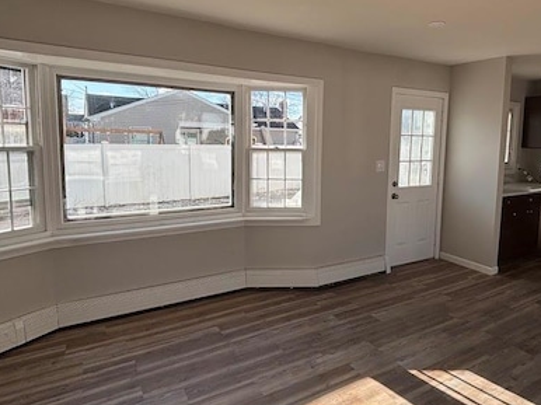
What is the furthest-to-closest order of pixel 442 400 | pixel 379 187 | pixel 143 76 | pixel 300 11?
pixel 379 187
pixel 143 76
pixel 300 11
pixel 442 400

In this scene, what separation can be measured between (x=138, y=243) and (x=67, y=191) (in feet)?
2.30

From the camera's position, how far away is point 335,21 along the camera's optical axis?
2.97 m

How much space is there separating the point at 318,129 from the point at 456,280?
2.30 metres

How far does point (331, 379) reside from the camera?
8.44ft

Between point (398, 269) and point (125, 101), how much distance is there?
3475 mm

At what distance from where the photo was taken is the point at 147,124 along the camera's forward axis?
3.54m

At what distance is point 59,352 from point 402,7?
3.51 metres

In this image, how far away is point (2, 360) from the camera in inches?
116

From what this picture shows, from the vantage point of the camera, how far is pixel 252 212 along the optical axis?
157 inches

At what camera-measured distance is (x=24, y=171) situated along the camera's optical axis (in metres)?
3.14

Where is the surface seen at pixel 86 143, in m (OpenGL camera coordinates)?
(-1.52, 0.51, -3.35)

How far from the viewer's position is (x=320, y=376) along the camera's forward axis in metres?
2.61

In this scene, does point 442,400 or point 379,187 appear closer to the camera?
point 442,400

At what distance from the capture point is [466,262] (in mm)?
4543

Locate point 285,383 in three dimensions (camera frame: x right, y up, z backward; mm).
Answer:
(116, -1158, -2547)

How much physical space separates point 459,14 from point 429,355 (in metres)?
2.55

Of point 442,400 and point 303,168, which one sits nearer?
point 442,400

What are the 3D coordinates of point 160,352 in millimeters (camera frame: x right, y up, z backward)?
(-776, -1080, -2967)

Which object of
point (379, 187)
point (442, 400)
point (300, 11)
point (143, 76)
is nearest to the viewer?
point (442, 400)

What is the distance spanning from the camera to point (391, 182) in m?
4.38

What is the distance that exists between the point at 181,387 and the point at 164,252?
134 centimetres

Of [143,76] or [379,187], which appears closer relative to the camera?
[143,76]
